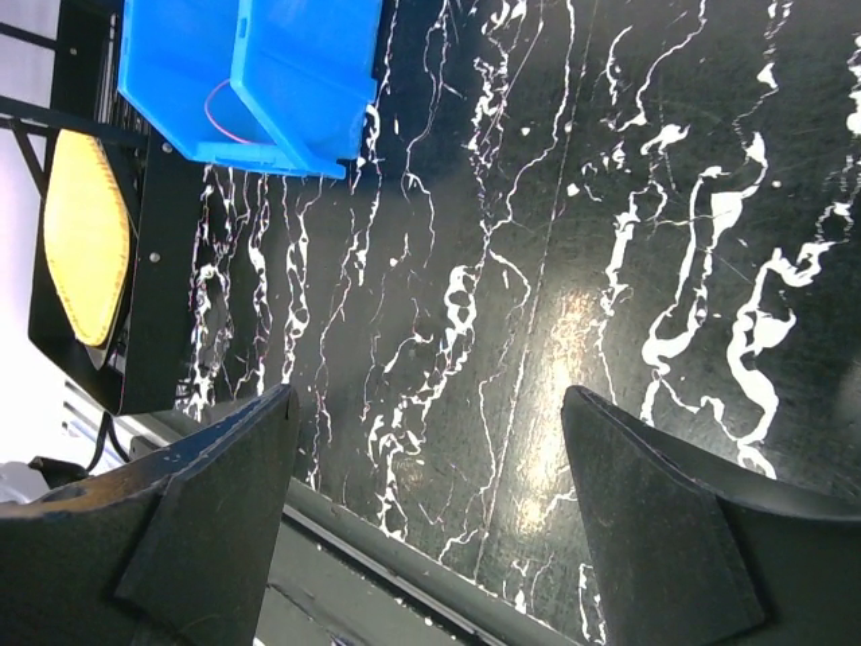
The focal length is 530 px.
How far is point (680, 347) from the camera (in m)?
0.269
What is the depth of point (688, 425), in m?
0.268
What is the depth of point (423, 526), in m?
0.369
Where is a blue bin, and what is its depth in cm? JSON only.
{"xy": [276, 67], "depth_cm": 31.0}
